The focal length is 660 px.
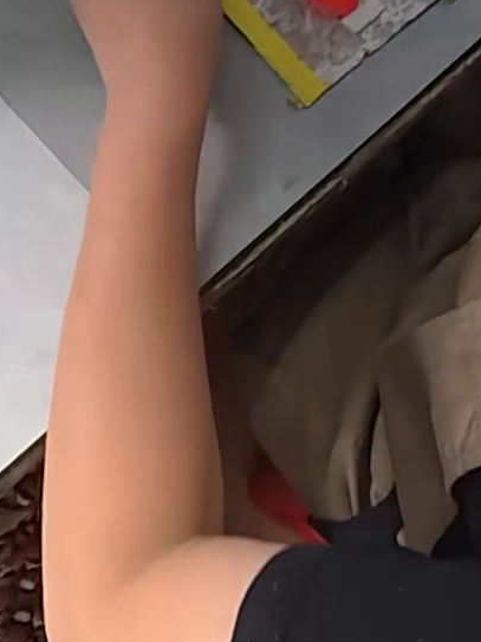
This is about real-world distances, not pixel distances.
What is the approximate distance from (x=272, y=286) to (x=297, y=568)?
0.285m

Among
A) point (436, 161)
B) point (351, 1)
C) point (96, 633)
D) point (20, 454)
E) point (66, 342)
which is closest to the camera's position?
point (96, 633)

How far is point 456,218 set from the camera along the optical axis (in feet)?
1.374

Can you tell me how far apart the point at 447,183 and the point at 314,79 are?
0.461ft

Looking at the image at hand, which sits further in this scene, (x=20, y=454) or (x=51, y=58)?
(x=51, y=58)

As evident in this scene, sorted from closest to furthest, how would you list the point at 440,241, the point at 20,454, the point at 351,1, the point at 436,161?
the point at 20,454, the point at 351,1, the point at 440,241, the point at 436,161

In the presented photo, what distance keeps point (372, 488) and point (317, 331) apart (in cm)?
10.6

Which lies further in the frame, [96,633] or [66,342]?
[66,342]

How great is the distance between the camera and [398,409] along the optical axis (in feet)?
1.165

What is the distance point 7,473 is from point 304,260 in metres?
0.241

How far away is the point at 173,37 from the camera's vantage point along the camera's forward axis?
26.1 cm

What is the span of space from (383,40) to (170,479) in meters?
0.257

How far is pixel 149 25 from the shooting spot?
261 mm

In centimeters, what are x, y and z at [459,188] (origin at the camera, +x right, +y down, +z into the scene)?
(14.4, -8.7, 43.0)

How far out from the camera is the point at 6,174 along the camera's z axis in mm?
341

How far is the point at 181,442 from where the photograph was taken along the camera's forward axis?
23.4 centimetres

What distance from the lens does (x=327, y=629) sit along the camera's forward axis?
0.170 metres

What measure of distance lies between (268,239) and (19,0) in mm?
199

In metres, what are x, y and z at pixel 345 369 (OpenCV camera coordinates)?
(0.068, 0.031, 0.427)

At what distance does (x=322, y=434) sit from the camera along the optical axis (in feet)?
1.444

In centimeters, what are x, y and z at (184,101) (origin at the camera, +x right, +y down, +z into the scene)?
(-2.2, -8.9, 26.3)

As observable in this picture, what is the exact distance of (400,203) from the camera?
450mm

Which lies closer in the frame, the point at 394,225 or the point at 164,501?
the point at 164,501
